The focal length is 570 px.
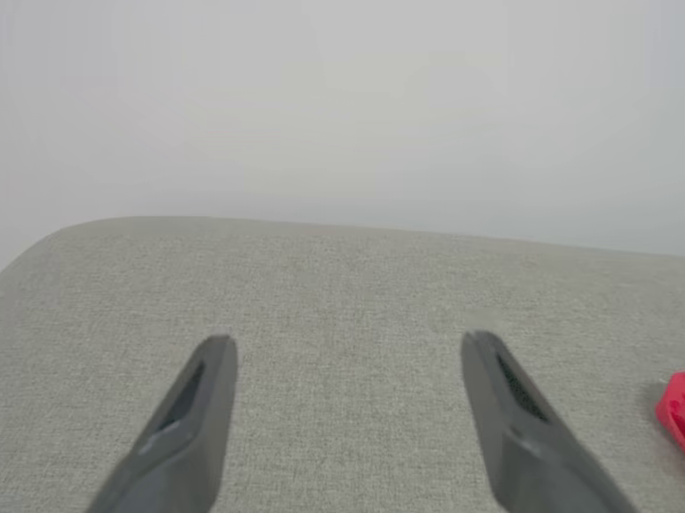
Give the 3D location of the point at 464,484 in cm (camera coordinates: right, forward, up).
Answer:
(5.9, 27.2, -11.2)

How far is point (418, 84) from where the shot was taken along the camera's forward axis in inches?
22.08

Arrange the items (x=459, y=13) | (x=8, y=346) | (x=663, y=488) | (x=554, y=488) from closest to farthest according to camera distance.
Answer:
(x=554, y=488) < (x=663, y=488) < (x=8, y=346) < (x=459, y=13)

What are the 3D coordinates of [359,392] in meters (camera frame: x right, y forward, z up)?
(0.010, 0.320, -0.078)

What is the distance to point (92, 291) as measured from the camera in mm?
410

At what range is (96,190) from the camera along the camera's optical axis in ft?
2.11

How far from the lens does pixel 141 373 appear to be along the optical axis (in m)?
0.34

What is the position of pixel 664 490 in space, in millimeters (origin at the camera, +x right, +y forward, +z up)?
(159, 272, -116)

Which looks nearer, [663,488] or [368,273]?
[663,488]

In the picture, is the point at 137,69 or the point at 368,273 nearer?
the point at 368,273

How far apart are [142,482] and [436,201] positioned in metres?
0.58

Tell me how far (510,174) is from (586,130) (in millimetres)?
87

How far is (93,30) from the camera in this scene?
54.5 centimetres

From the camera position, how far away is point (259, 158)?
2.009 feet

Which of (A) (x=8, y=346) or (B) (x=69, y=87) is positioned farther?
(B) (x=69, y=87)

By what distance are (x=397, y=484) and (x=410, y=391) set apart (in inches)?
2.43

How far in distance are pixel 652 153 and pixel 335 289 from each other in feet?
1.33

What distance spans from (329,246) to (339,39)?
0.694 ft

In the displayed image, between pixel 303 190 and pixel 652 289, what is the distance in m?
0.36

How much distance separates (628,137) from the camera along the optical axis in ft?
1.92

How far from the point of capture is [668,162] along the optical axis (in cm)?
60.0

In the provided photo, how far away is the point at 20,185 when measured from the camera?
2.112ft

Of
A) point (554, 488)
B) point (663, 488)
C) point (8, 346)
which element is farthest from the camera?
point (8, 346)
